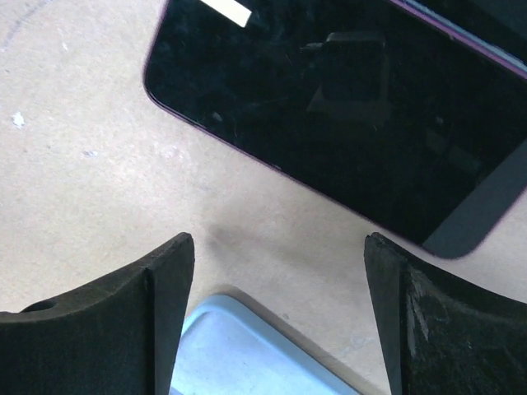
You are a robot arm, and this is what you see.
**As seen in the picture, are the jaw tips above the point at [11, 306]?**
Yes.

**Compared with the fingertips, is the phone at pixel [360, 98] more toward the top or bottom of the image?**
The phone at pixel [360, 98] is closer to the top edge than the fingertips.

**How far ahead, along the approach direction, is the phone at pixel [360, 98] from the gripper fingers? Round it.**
1 in ahead.

